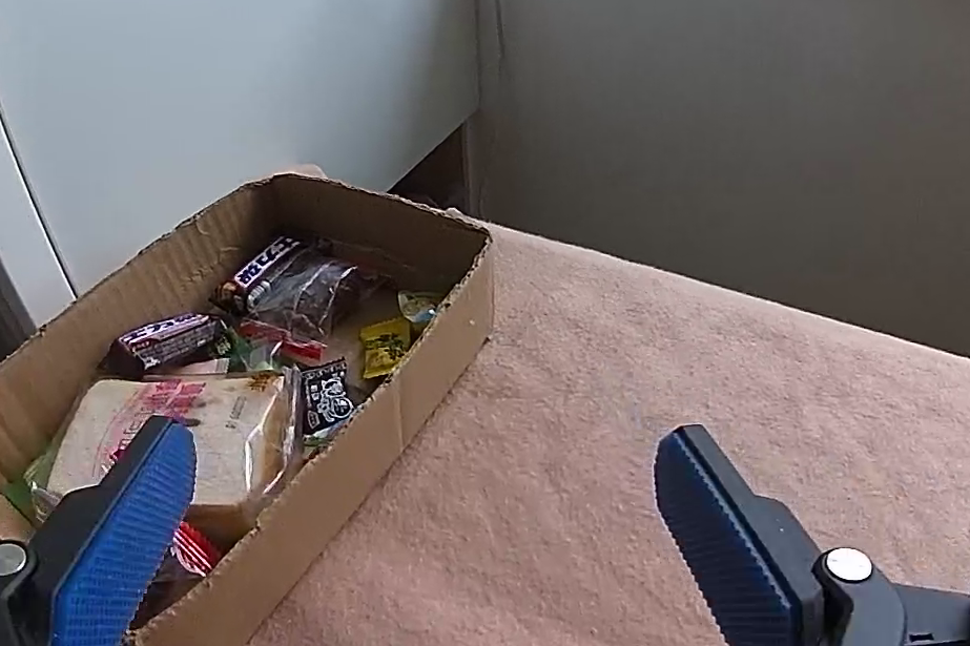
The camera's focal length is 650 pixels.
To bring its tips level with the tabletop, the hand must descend 14.1 cm.
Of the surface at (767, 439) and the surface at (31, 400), the surface at (767, 439) is lower.
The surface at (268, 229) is 2.3 cm above the tabletop.
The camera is 24.8 cm above the tabletop.
